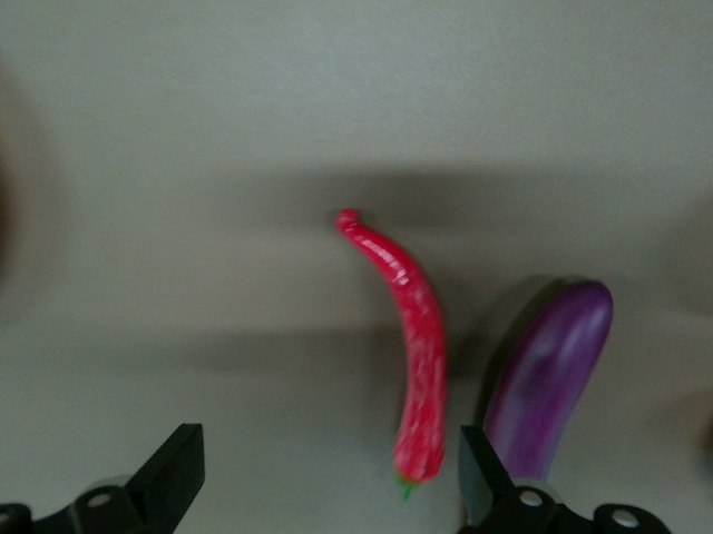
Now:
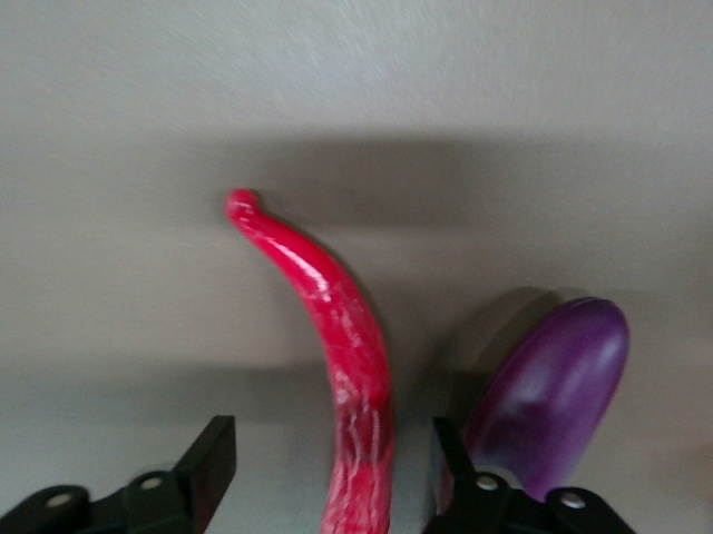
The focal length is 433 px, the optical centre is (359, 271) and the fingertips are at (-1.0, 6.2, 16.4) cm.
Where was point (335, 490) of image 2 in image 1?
[407, 420]
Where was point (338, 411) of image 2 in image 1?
[410, 360]
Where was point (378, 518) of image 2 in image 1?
[438, 439]
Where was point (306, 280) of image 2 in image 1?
[390, 270]
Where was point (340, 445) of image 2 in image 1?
[410, 386]
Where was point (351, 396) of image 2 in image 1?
[419, 349]
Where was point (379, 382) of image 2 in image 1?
[440, 338]
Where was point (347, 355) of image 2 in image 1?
[417, 320]
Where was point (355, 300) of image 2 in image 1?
[423, 283]
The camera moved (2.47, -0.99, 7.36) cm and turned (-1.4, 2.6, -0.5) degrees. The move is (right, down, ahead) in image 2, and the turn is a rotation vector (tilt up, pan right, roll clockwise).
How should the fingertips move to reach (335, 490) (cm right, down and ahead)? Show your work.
Match in image 1: (407, 420)
Lens distortion: small
Without the rotation = (407, 420) rotated by (1.4, -2.6, 0.5) degrees = (386, 408)
Disparity in y = 408 − 490 = -82 px
Pixels from centre = 408 − 271 = 137 px
Depth = (focal length × move down − pixels from centre × move ahead) ÷ disparity = (433 × (-0.99) − 137 × 7.36) ÷ (-82) = (-428.67 − 1008.32) ÷ (-82) = -1436.99 ÷ (-82) = 17.5 cm
Right of the camera = (x − centre x) × depth ÷ focal length = (335 − 359) × 17.5 ÷ 433 = -1.0 cm
Down from the camera = (y − centre y) × depth ÷ focal length = (490 − 271) × 17.5 ÷ 433 = 8.9 cm
From the fingertips = (right, down, depth) − fingertips = (-1.0, 8.9, 17.5) − (-1.0, 6.2, 16.4) = (0.0, 2.7, 1.1) cm
Between the fingers? no
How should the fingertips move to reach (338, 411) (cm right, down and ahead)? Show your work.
Match in image 1: (410, 360)
Lens distortion: small
Without the rotation = (410, 360) rotated by (1.4, -2.6, 0.5) degrees = (389, 349)
Disparity in y = 349 − 411 = -62 px
Pixels from centre = 349 − 271 = 78 px
Depth = (focal length × move down − pixels from centre × move ahead) ÷ disparity = (433 × (-0.99) − 78 × 7.36) ÷ (-62) = (-428.67 − 574.08) ÷ (-62) = -1002.75 ÷ (-62) = 16.2 cm
Right of the camera = (x − centre x) × depth ÷ focal length = (338 − 359) × 16.2 ÷ 433 = -0.8 cm
Down from the camera = (y − centre y) × depth ÷ focal length = (411 − 271) × 16.2 ÷ 433 = 5.2 cm
From the fingertips = (right, down, depth) − fingertips = (-0.8, 5.2, 16.2) − (-1.0, 6.2, 16.4) = (0.2, -1.0, -0.2) cm
Between the fingers? maybe
